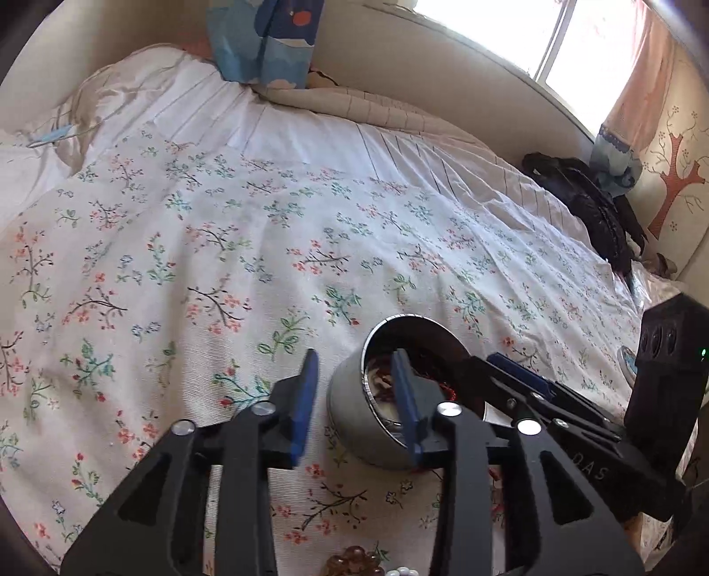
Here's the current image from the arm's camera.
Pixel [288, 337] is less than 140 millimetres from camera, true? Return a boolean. False
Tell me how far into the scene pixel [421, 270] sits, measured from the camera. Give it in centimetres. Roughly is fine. The depth of pixel [421, 270] is 28 centimetres.
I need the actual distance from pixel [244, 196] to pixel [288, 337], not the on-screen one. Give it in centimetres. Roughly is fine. Going straight from pixel [244, 196] to pixel [288, 337] covers 20 centimetres.
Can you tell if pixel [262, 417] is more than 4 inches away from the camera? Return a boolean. False
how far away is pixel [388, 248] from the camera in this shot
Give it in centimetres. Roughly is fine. The z-distance from the camera to pixel [388, 248] is 30 centimetres.
